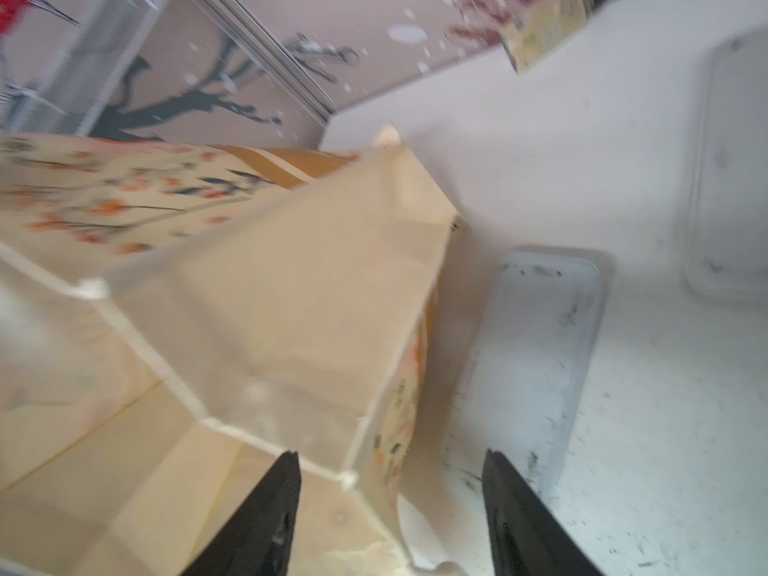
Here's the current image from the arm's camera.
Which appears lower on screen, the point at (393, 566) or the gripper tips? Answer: The point at (393, 566).
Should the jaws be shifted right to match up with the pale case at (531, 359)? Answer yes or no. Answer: Yes.
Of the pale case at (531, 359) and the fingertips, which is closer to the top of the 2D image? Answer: The pale case at (531, 359).
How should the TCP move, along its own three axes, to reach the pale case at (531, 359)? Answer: Right by 4.3 inches; down by 3.0 inches; forward by 5.7 inches.
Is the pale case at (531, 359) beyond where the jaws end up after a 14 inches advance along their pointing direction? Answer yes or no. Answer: No.
